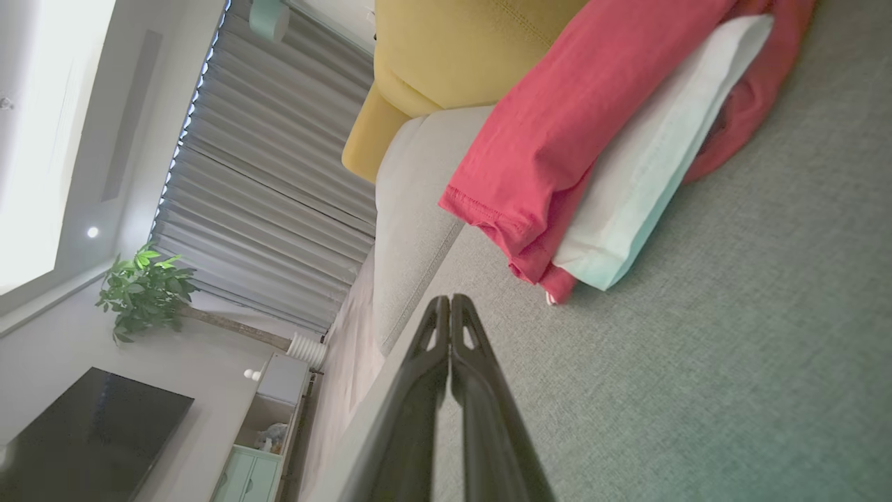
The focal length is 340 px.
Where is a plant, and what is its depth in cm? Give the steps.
Pixel: (142, 290)
Edge pixels: (124, 342), (160, 259)
Size in pixels = √((160 − 124)² + (342 − 259)²) = 90 px
Actual size ≈ 74.5 cm
Distance from the camera = focal length × actual size ÷ size in pixels = 340 × 74.5 ÷ 90 = 281.4 cm
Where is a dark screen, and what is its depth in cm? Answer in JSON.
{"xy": [90, 431], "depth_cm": 198.5}
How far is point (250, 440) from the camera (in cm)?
255.0
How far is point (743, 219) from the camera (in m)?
0.134
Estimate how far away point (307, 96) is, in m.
3.201
